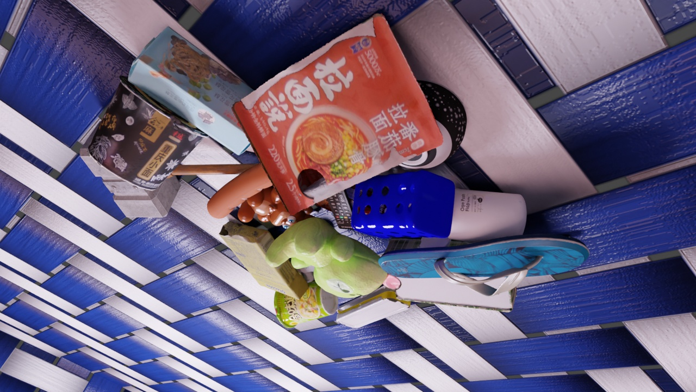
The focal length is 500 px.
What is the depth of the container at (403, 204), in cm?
68.7
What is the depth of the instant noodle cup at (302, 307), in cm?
104.3
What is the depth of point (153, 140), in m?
0.637
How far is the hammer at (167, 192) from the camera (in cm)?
81.2
